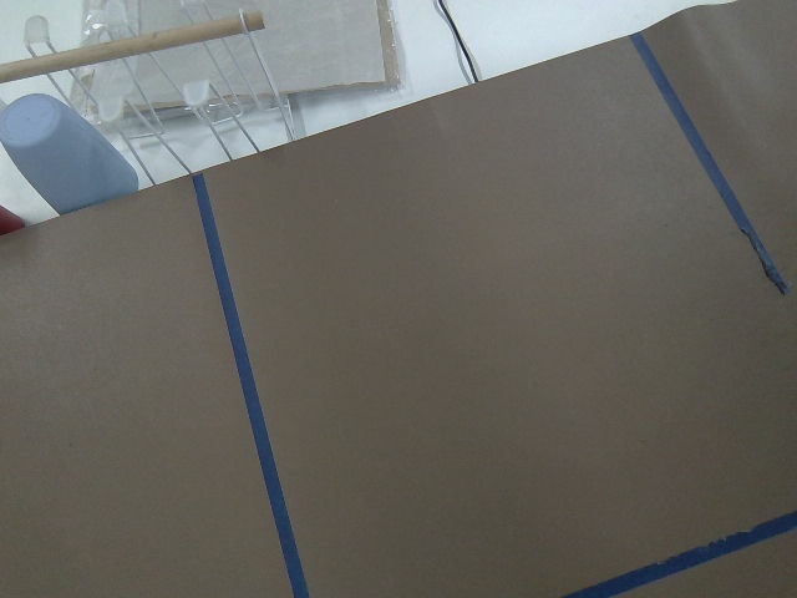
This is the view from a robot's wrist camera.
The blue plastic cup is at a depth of 47.4 centimetres.
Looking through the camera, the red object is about 56.0 centimetres away.
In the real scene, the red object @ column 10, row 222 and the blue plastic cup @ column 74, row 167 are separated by 14.4 centimetres, point to point.
